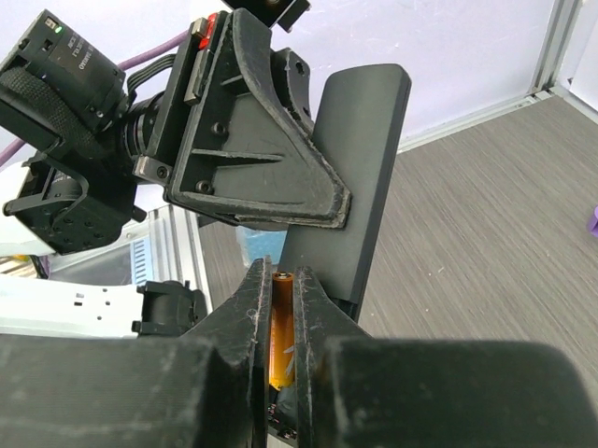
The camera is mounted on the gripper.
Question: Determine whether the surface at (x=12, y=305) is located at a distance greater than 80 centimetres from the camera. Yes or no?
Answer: No

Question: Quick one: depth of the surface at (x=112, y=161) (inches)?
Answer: 10.3 inches from the camera.

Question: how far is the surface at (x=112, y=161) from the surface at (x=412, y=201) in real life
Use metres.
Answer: Around 0.505 metres, point to point.

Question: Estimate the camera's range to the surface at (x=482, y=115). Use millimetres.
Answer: Approximately 756 millimetres.

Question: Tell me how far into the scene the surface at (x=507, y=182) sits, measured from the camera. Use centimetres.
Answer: About 64.9 centimetres.

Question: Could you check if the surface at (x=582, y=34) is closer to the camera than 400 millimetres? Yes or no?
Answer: No

